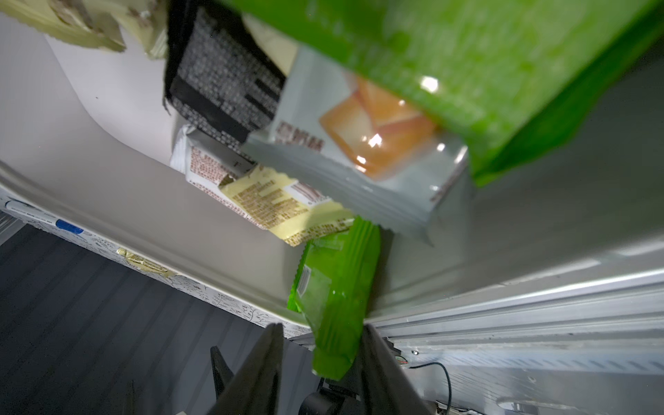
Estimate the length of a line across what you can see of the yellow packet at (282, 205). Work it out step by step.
Real size ≈ 4.6 cm
Endpoints: (237, 179), (331, 233)
Size in pixels = √((331 − 237)² + (233 − 179)²) = 108 px
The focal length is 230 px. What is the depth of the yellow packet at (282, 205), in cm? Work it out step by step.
Distance = focal length × real size ÷ size in pixels = 230 × 4.6 ÷ 108 = 9.8 cm
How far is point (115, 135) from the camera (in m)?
0.16
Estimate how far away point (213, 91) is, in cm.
8.0
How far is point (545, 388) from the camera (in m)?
0.28
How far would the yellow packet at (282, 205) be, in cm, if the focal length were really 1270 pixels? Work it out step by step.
Distance = focal length × real size ÷ size in pixels = 1270 × 4.6 ÷ 108 = 54.1 cm
